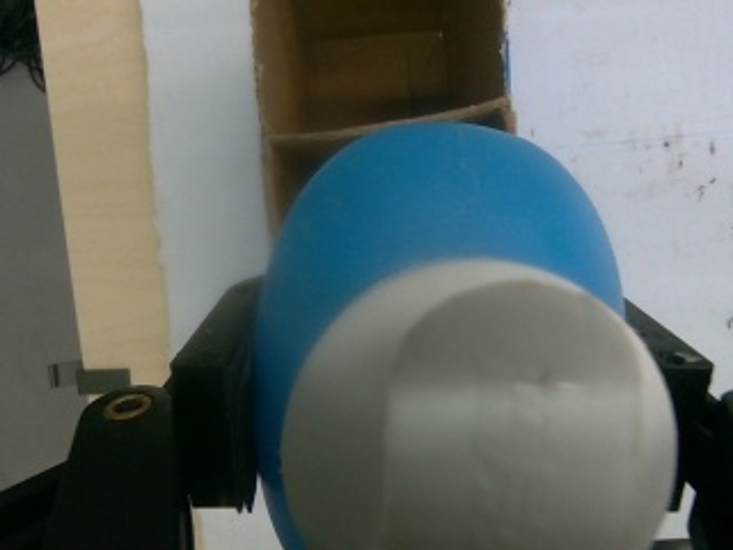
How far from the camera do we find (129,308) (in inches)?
15.01

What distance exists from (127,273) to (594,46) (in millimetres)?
378

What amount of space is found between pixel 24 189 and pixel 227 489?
1.132 m

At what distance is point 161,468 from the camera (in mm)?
59

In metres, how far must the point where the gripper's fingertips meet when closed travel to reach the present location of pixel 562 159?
0.283

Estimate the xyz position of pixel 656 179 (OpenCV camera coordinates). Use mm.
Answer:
(205, -67, 348)

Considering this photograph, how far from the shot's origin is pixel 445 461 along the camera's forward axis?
55 mm

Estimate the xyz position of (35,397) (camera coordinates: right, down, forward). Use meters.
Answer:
(-0.679, 0.252, 1.007)

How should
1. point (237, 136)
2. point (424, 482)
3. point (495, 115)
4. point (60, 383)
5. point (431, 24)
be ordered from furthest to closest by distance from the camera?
point (60, 383) → point (237, 136) → point (431, 24) → point (495, 115) → point (424, 482)

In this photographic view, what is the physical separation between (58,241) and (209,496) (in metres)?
1.077

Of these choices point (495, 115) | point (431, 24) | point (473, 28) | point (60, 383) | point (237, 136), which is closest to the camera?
point (495, 115)

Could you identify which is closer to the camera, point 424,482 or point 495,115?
point 424,482

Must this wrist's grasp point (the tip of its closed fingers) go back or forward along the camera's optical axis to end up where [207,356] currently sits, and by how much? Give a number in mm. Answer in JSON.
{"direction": "back", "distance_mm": 37}

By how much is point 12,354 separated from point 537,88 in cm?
110.4

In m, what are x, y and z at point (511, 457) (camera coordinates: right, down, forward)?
(0.016, 0.020, 0.055)

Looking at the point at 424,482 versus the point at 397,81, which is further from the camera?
the point at 397,81

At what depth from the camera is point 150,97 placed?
1.183 feet

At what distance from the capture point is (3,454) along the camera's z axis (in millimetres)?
1026

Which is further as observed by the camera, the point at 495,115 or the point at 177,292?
the point at 177,292

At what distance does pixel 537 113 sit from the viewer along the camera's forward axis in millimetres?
348

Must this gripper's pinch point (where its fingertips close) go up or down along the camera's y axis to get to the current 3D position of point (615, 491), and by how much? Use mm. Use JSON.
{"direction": "down", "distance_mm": 18}

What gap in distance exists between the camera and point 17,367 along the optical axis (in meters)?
1.002

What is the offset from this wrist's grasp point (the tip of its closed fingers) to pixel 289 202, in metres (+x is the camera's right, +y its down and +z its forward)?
(-0.042, -0.036, 0.093)

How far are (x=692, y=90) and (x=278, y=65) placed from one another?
29.2 cm

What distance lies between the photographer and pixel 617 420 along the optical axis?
0.056 m

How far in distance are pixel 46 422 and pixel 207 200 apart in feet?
3.018

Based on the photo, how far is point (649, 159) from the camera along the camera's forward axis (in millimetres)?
347
